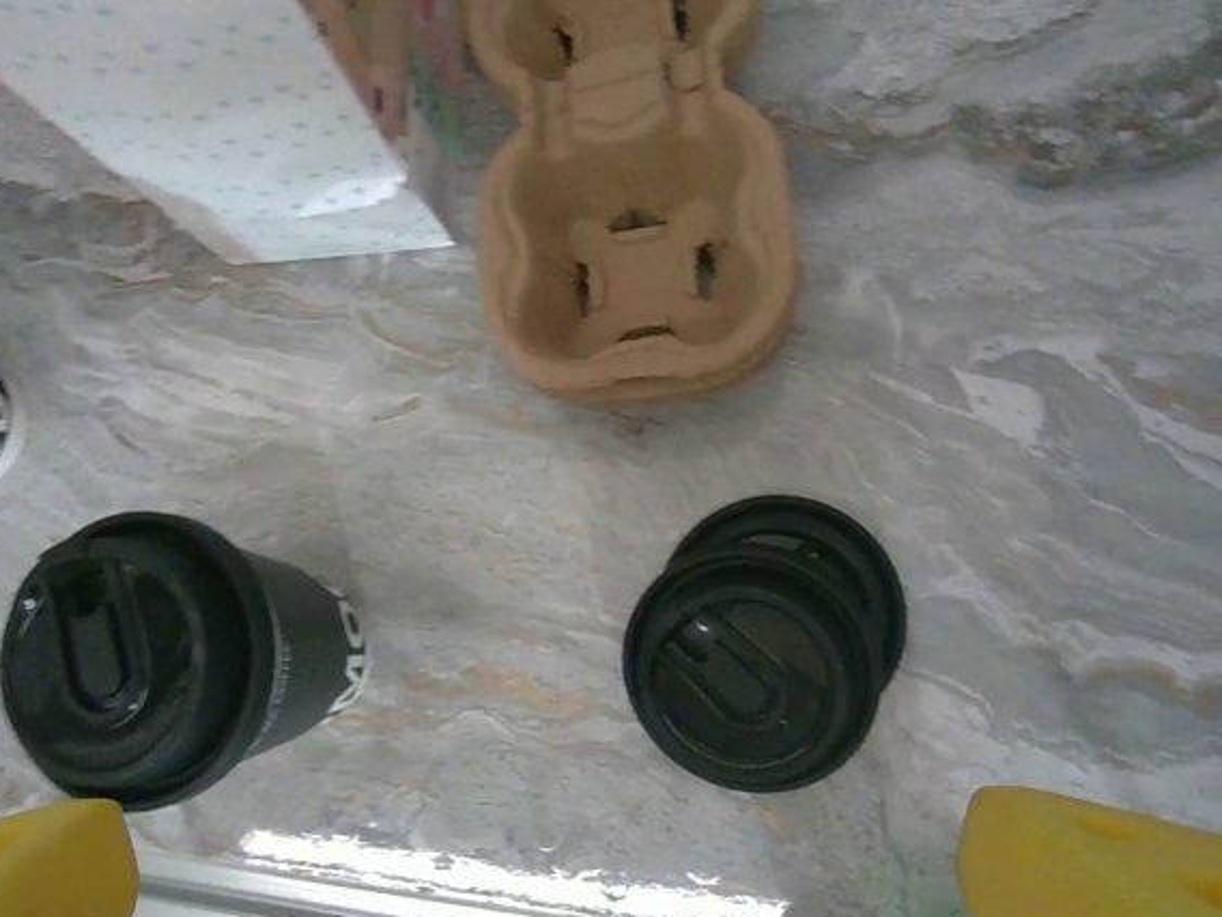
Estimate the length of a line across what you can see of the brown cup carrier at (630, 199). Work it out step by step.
True size ≈ 10.4 cm
Edges: (480, 206), (787, 192)
Size in the image = √((787 − 480)² + (206 − 192)²) = 307 px
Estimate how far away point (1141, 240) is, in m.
0.30
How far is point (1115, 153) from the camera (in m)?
0.31
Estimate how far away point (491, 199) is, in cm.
29.6
